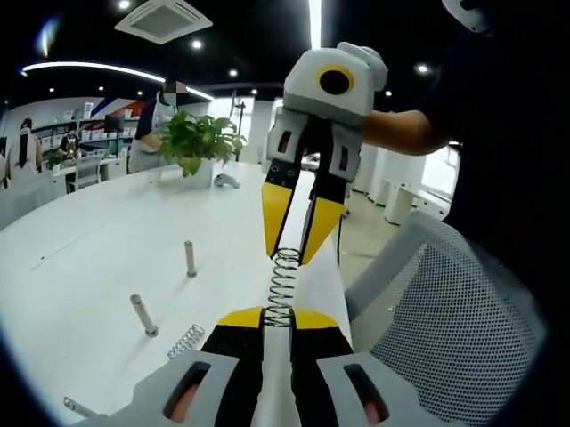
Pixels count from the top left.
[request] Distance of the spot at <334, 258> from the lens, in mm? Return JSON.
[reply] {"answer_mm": 360}
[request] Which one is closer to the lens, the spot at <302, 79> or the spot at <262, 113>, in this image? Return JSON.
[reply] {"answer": "spot at <302, 79>"}
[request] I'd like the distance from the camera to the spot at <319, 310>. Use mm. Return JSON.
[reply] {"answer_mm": 229}
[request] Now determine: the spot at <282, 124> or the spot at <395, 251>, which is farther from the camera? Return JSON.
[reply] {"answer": "spot at <395, 251>"}
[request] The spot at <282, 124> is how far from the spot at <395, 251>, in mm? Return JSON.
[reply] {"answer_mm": 216}
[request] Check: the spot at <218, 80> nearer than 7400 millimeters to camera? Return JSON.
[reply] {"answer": true}
